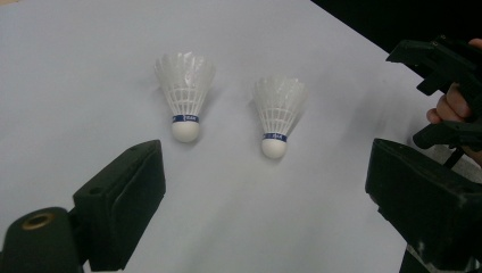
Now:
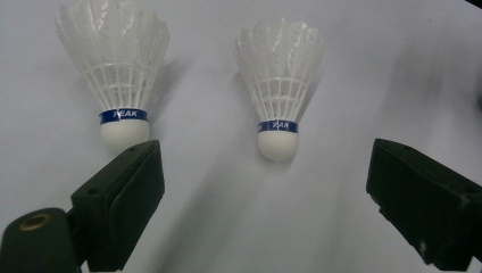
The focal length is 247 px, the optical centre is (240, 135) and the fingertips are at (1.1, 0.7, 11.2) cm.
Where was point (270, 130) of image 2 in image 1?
[270, 138]
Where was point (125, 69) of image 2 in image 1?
[192, 92]
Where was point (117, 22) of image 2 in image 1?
[192, 66]
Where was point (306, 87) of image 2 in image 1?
[294, 116]
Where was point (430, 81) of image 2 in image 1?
[379, 122]
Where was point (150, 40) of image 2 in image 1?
[208, 78]
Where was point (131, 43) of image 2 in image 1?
[197, 78]
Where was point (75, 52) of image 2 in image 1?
[165, 79]
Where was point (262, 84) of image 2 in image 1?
[268, 111]
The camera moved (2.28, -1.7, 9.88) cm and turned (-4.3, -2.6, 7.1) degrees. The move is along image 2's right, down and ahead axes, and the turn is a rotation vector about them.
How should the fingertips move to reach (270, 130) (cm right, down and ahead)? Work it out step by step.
Match in image 1: (270, 138)
Lens distortion: small
Without the rotation = (270, 138) rotated by (4.3, 2.6, -7.1) degrees = (280, 115)
Parallax in y = 115 - 130 = -15 px
Pixels from centre = 115 - 135 = -20 px
Depth = (focal length * move down - pixels from centre * move ahead) / parallax = (247 * (-1.7) - (-20) * 9.88) / (-15) = (-419.9 - (-197.6)) / (-15) = -222.3 / (-15) = 14.8 cm
Right of the camera = (x - centre x) * depth / focal length = (270 - 240) * 14.8 / 247 = 1.8 cm
Down from the camera = (y - centre y) * depth / focal length = (130 - 135) * 14.8 / 247 = -0.3 cm
Offset = (right, down, depth) - fingertips = (1.8, -0.3, 14.8) - (1.1, 0.7, 11.2) = (0.7, -1.0, 3.6) cm
Between the fingers? no
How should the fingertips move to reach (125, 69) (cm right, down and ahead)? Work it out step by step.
Match in image 1: (192, 92)
Lens distortion: small
Without the rotation = (192, 92) rotated by (4.3, 2.6, -7.1) degrees = (197, 79)
Parallax in x = 197 - 125 = 72 px
Pixels from centre = 197 - 240 = -43 px
Depth = (focal length * move right - pixels from centre * move ahead) / parallax = (247 * 2.28 - (-43) * 9.88) / 72 = (563.16 - (-424.84)) / 72 = 988 / 72 = 13.7 cm
Right of the camera = (x - centre x) * depth / focal length = (125 - 240) * 13.7 / 247 = -6.4 cm
Down from the camera = (y - centre y) * depth / focal length = (69 - 135) * 13.7 / 247 = -3.7 cm
Offset = (right, down, depth) - fingertips = (-6.4, -3.7, 13.7) - (1.1, 0.7, 11.2) = (-7.5, -4.4, 2.5) cm
Between the fingers? no
